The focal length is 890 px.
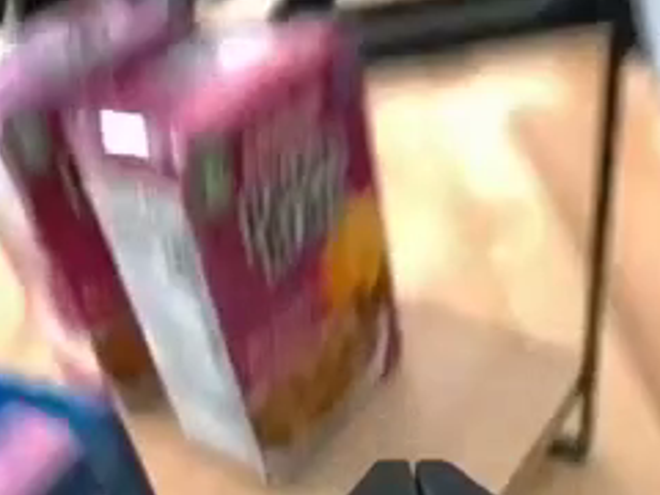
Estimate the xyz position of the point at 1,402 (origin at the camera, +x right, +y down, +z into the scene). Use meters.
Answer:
(-0.062, 0.029, 0.166)

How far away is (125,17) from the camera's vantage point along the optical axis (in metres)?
0.29

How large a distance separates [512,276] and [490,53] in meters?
0.25

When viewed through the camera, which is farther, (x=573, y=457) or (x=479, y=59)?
(x=479, y=59)

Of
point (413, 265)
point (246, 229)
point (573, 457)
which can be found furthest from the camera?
point (413, 265)

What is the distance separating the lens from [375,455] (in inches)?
11.56

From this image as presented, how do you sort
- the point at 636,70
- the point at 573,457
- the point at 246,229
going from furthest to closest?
the point at 636,70 → the point at 573,457 → the point at 246,229

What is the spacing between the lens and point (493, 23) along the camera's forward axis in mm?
635

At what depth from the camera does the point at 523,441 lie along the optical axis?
28.9 centimetres

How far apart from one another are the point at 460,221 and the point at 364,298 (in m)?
0.20

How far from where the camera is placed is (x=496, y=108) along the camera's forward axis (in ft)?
1.88

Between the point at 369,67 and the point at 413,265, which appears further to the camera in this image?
the point at 369,67

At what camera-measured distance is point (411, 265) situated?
1.475 feet

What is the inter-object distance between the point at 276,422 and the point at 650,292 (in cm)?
22.0

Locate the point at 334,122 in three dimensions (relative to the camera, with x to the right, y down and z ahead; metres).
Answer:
(0.001, -0.034, 0.254)

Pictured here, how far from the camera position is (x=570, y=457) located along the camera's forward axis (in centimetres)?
33.7

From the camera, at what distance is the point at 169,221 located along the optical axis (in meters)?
0.23

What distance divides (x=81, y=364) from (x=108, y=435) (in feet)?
0.47

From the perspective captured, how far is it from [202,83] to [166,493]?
0.14 metres

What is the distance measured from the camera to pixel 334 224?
10.40 inches

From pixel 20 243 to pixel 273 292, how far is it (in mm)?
88

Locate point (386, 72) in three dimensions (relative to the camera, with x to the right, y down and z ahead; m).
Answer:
(0.039, -0.119, 0.633)
